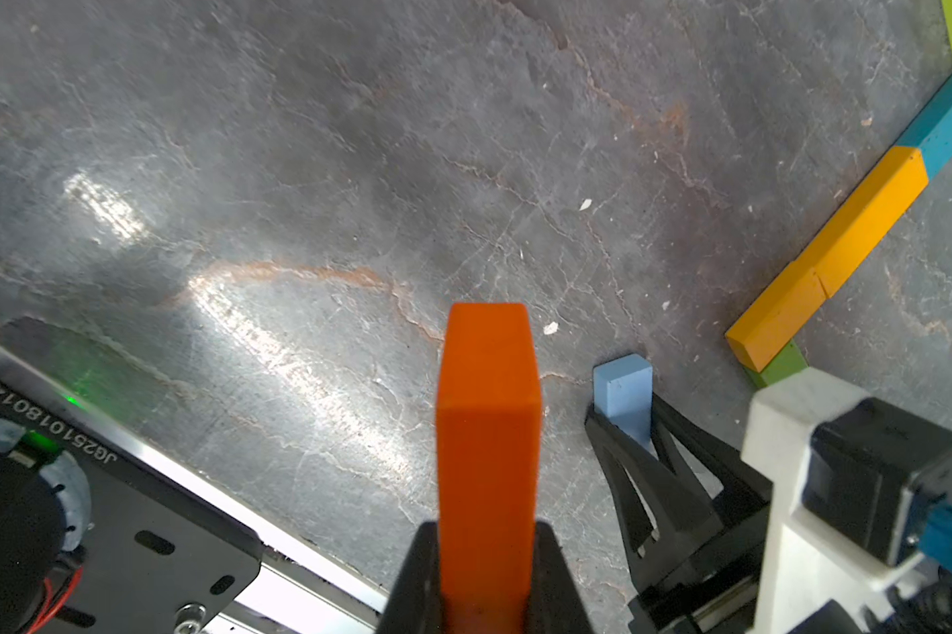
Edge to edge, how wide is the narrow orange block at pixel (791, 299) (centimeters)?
3.1 cm

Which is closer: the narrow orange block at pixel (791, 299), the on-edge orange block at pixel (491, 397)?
The on-edge orange block

